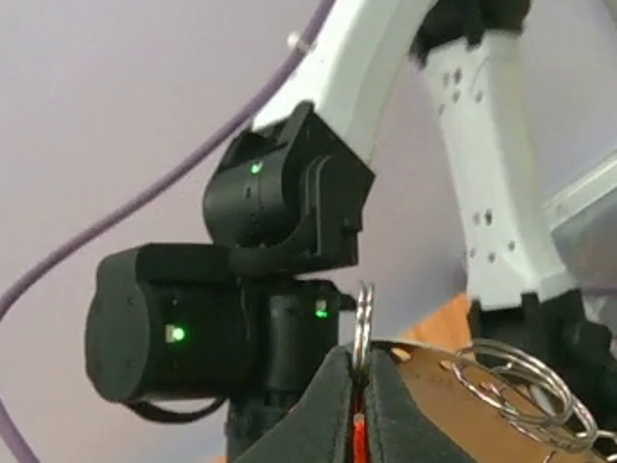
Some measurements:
Which one is more distant from the lens: pixel x=291, y=155 or pixel x=372, y=239?

pixel x=372, y=239

Which one is more distant from the lens: pixel x=526, y=350 or pixel x=605, y=149?

pixel x=605, y=149

Which one is more distant from the lens: pixel x=314, y=51 or pixel x=45, y=415?

pixel x=45, y=415

